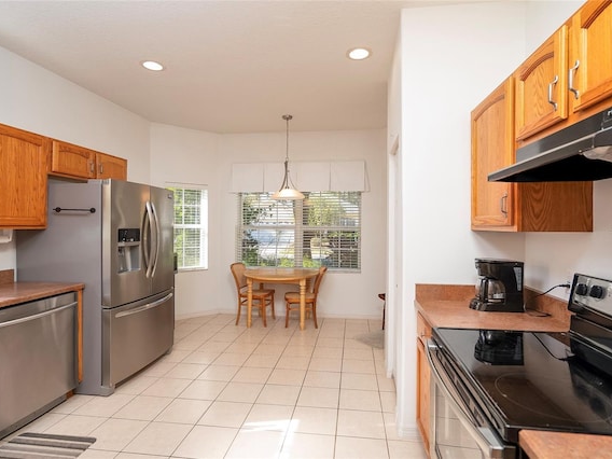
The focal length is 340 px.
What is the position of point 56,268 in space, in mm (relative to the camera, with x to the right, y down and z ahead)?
(-2074, 327, 2841)

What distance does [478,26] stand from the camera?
7.17 ft

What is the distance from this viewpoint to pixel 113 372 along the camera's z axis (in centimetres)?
282

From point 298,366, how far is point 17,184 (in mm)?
2801

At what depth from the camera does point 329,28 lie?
2478 mm

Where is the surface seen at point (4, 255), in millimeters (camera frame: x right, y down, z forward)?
(-2476, 217, 2806)

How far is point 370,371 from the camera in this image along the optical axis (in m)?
3.27

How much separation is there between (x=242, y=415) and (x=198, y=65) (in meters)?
2.90

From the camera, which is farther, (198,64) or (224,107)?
(224,107)

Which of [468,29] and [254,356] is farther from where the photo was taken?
[254,356]

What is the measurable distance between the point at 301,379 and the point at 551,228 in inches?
90.6

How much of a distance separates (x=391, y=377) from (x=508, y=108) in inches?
95.0

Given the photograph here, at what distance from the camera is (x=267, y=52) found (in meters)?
2.80

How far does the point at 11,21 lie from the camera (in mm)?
2396

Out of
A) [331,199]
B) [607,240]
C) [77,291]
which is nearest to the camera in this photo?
[607,240]

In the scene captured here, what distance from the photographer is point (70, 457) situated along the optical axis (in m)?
2.05

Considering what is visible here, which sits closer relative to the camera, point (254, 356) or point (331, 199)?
point (254, 356)

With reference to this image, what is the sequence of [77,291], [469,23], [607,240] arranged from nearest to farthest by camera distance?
1. [607,240]
2. [469,23]
3. [77,291]

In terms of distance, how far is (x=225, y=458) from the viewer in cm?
205

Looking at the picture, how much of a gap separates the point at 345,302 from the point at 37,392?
3.67 meters

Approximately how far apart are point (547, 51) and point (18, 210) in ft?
11.2

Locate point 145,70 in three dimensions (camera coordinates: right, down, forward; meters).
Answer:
(-1.48, -1.46, 3.16)

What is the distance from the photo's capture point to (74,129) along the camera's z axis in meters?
3.47
